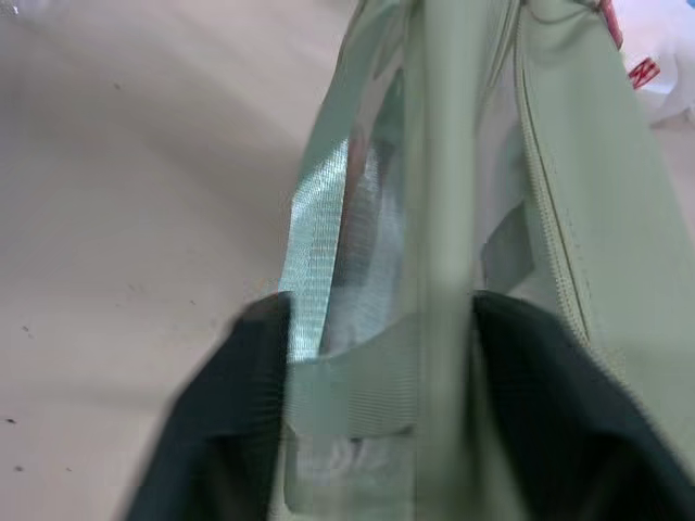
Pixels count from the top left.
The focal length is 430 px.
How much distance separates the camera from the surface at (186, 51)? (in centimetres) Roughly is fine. 30 cm.
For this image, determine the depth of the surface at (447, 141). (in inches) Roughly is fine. 4 in.
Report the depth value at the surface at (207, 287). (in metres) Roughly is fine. 0.22 m.
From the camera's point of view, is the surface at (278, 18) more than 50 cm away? No.
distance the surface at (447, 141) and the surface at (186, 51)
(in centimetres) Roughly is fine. 27 cm.
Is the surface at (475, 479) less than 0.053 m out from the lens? No.
